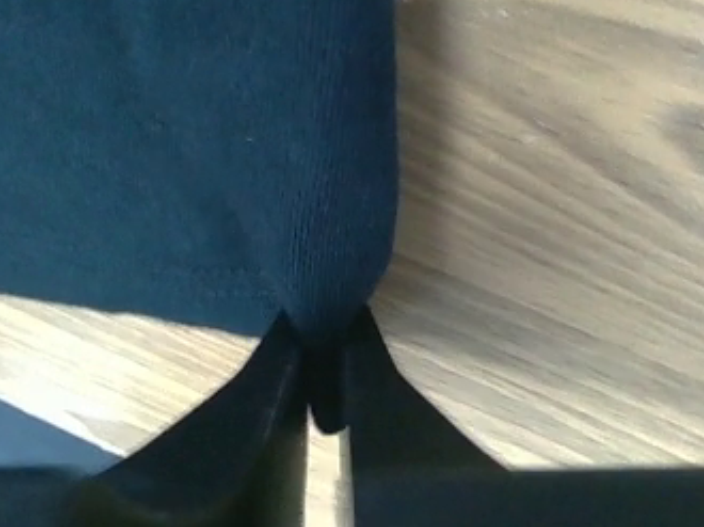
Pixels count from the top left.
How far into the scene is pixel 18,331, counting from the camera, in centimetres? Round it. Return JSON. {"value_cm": 21}
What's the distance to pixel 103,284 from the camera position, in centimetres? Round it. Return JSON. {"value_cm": 17}
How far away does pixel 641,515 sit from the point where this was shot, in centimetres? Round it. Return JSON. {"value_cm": 3}
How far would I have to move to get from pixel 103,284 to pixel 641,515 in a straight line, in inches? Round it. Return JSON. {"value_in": 6}
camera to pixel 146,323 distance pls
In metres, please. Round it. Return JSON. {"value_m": 0.19}
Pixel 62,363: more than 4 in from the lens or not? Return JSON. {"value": true}
